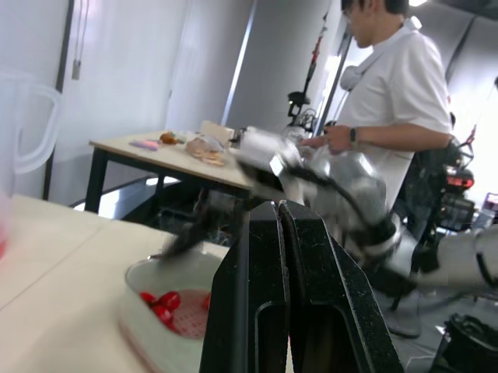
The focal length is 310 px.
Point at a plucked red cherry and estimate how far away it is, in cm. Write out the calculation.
Location: (163, 311)
Edges: (155, 305), (172, 323)
Apparent span = √((172 - 155)² + (323 - 305)²) = 25 px
Physical span ≈ 3.0 cm
Depth = focal length · physical span / apparent span = 310 · 3.0 / 25 = 37.2 cm
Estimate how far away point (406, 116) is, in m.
0.918
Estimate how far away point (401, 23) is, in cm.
96.4
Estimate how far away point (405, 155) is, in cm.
96.1
